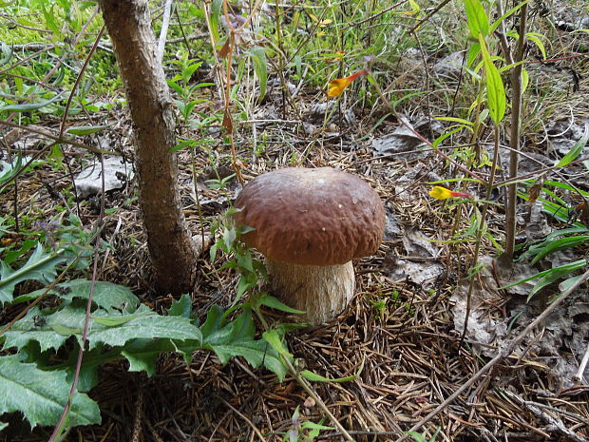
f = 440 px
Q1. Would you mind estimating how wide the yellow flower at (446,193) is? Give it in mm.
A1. 6 millimetres.

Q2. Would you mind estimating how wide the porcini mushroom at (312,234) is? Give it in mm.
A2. 94 millimetres.

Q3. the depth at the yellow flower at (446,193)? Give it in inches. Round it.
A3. 9 inches.

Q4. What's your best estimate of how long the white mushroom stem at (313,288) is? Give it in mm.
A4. 57 millimetres.

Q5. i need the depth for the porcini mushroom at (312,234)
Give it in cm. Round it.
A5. 26 centimetres.

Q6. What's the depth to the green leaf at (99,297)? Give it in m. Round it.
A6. 0.27 metres.

